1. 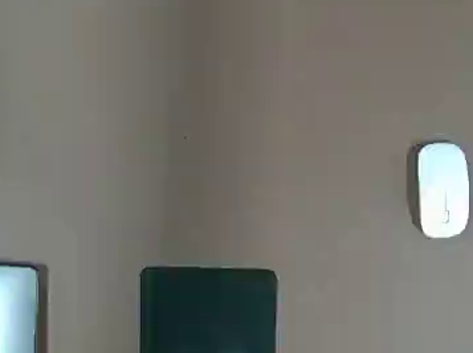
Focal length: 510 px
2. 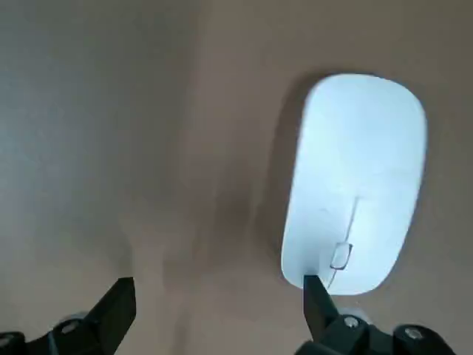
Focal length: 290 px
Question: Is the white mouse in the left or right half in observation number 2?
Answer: right

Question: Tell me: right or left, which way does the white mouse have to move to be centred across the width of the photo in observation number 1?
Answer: left

